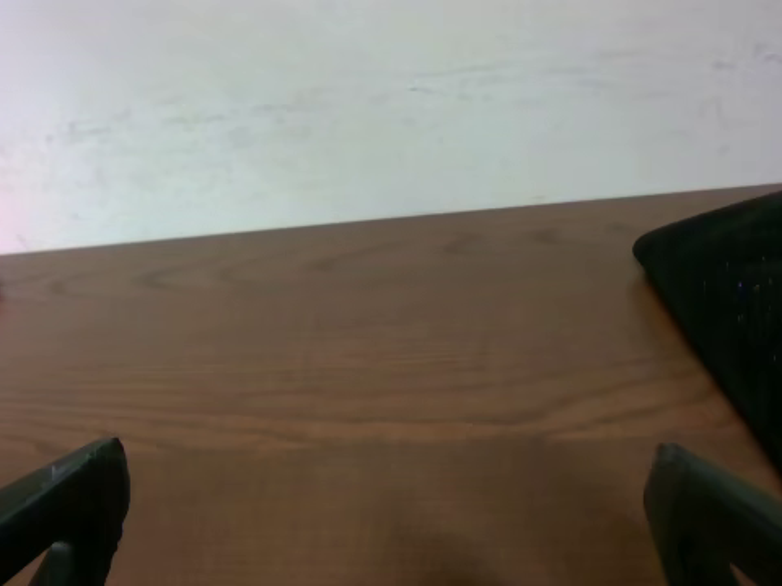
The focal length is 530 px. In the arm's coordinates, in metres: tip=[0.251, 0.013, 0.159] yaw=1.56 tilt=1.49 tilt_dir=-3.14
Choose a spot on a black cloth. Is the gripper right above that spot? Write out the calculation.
Black cloth: pixel (779, 271)
Where the gripper would land: below the picture
Offset right in the picture ≈ 0.227 m
Offset up in the picture ≈ 0.227 m
Picture right, in the arm's axes = (cos(yaw), sin(yaw)) = (cos(1.56), sin(1.56)) = (0.011, 1.000)
Picture up, in the arm's axes = (-sin(yaw), cos(yaw)) = (-1.000, 0.011)
Move = offset right × picture right + offset up × picture up = 0.227 × (0.011, 1.000) + 0.227 × (-1.000, 0.011) = (-0.225, 0.229) m
Target = tip + move = (0.251, 0.013) + (-0.225, 0.229) = (0.026, 0.242) m
Length of the move = √((-0.225)² + 0.229²) = 0.321 m
Lined up (within 0.02 m)? 0.321 ≥ 0.02, so no
